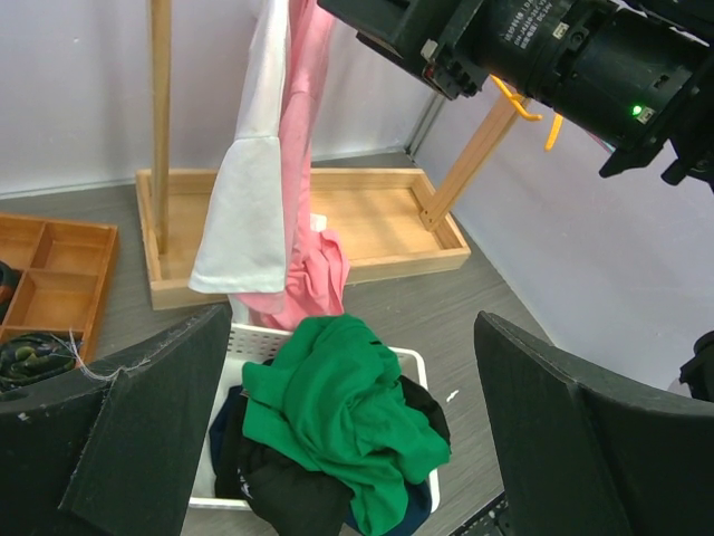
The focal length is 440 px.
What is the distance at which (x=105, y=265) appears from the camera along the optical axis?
1.939ft

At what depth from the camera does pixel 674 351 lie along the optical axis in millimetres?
735

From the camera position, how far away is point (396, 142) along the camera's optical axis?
3.561 feet

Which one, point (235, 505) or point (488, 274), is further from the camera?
point (488, 274)

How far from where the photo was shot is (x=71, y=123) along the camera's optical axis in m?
0.63

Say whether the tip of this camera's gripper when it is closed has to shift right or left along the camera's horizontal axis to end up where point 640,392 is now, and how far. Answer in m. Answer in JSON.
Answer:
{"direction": "right", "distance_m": 0.054}

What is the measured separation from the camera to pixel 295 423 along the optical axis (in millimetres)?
454

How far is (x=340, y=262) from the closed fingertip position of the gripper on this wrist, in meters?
0.56

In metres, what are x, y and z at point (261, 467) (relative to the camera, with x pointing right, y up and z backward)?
(-0.095, -0.196, -0.432)

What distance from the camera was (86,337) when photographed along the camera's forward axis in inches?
20.56

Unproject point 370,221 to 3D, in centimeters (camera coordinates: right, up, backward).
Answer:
(2.7, 9.6, -87.5)

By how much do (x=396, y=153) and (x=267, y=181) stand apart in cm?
80.6

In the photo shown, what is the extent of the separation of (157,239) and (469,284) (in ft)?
1.86

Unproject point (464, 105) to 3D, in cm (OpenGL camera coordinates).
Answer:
(23.8, 36.4, -96.5)

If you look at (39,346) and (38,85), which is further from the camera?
(38,85)

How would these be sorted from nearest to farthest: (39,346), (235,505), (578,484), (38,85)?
(578,484)
(235,505)
(39,346)
(38,85)

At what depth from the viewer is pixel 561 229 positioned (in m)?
0.84

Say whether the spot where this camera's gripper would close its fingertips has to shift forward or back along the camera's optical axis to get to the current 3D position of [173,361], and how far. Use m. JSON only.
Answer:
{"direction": "back", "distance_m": 0.044}

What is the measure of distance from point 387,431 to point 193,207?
512 mm

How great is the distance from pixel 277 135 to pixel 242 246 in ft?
0.32

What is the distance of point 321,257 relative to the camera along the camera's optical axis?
0.67 metres

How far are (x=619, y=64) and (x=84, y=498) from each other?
257mm

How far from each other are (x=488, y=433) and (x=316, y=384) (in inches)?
14.07

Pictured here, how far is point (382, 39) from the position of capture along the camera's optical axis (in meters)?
0.25

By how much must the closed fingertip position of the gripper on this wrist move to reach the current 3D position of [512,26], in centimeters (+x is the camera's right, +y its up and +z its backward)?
(8.4, 14.5, -7.7)

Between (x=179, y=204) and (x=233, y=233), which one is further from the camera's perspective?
(x=179, y=204)

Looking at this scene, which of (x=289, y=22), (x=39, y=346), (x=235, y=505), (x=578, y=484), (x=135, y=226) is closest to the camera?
(x=578, y=484)
